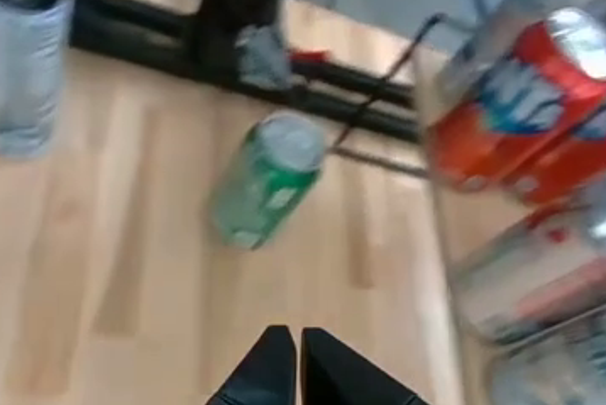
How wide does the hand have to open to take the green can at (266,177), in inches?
That'd be about 2.4in.
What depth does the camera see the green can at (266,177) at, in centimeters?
The camera is 39.9cm from the green can at (266,177).
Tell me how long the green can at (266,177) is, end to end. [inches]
Approximately 4.8in.
